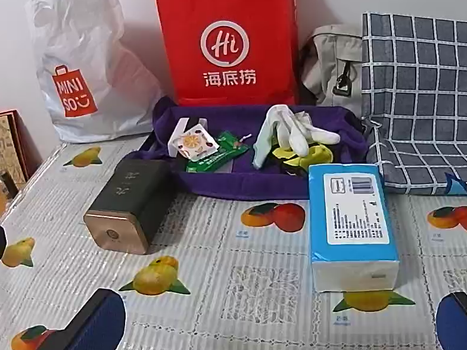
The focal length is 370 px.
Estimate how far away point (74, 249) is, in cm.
44.9
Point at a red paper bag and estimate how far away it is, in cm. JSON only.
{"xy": [229, 28], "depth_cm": 57.3}
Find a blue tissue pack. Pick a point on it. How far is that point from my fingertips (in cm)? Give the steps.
Where the fingertips would meet: at (284, 289), depth ≈ 12.9 cm
Blue tissue pack: at (351, 233), depth ≈ 37.2 cm
Ahead = object depth - fingertip depth = 37.2 - 12.9 = 24.3 cm
Right of the fingertips ≈ 7.1 cm
Down from the fingertips ≈ 1.0 cm
Total distance = √(ahead² + right² + down²) = √(24.3² + 7.1² + 1.0²) = 25.3 cm
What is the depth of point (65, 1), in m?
0.461
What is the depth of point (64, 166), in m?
0.608
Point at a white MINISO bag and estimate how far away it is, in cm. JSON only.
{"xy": [100, 93], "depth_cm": 57.1}
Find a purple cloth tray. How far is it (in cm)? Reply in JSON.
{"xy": [262, 184], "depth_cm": 49.4}
